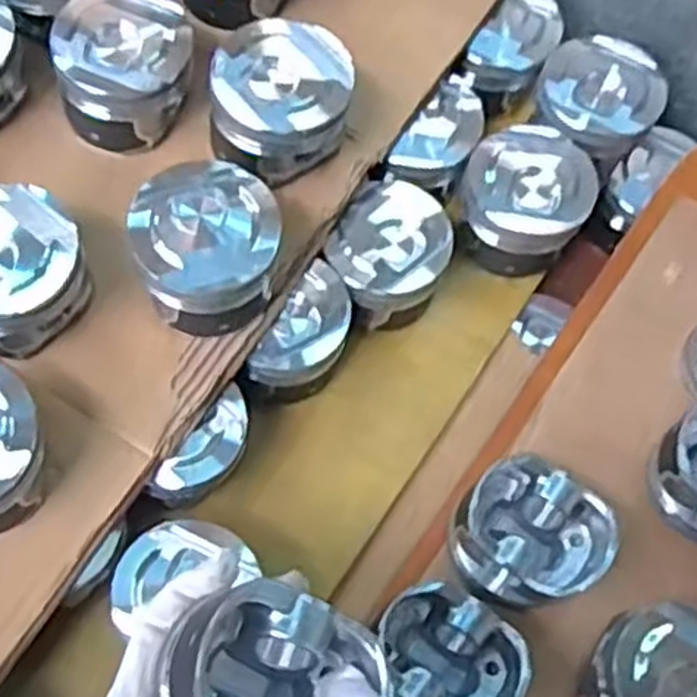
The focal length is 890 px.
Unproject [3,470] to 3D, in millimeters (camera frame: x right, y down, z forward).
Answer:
(-173, 61, 424)

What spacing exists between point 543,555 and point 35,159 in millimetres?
410

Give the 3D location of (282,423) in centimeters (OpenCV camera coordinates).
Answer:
(-4.4, 5.0, 58.4)

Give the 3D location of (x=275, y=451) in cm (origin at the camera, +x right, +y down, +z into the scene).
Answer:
(-4.9, 6.8, 57.6)

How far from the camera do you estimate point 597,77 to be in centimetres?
66.2

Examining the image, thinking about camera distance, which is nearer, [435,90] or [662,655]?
[662,655]

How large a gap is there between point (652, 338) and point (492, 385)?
0.123 meters

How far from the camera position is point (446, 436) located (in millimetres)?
595

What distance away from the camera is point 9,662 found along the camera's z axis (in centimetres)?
43.7

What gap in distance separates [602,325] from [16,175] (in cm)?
40.8

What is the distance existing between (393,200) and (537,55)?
0.553 ft

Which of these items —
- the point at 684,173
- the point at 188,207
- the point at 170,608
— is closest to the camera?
the point at 170,608

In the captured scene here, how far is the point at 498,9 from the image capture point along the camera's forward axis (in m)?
0.688

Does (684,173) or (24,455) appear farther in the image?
(684,173)

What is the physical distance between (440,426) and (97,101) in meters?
0.302

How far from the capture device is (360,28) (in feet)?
2.104

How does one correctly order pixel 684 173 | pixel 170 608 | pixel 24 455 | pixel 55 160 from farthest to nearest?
pixel 684 173, pixel 55 160, pixel 24 455, pixel 170 608

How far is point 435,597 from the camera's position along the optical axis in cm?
51.7

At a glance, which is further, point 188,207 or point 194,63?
point 194,63

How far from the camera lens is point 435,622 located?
0.515 m

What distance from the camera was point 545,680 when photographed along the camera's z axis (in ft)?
1.800

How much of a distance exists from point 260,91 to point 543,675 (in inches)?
15.47

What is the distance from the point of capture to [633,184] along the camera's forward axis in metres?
0.741
